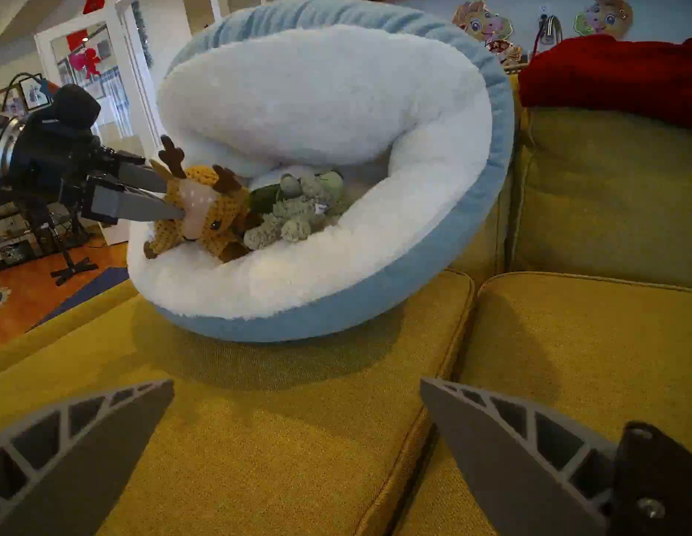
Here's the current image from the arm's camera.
**How far is the yellow sofa cushion @ (264, 460) from where the picture was taken (m)? No need to be exact.**
0.27

**Give an estimate of the distance between the dog bed @ (341, 318) and the yellow sofa cushion @ (264, 460). Measure in m. No need to be exact.**
0.14

**Work out whether the surface at (624, 271) or the surface at (342, 275) is the more distant one.**
surface at (624, 271)

**What's the distance to the surface at (258, 207) from the camera position (m)? No need to be exact.**
0.42

**Straight-line distance, the surface at (229, 326) to the surface at (171, 41) (m)? No need to be exact.**
3.24

**Can you tell how far the dog bed @ (341, 318) is from the camera (m)? No need to be exact.**
0.32

**Does the camera see the surface at (171, 41) from a shorter distance than the surface at (301, 230)?**
nope

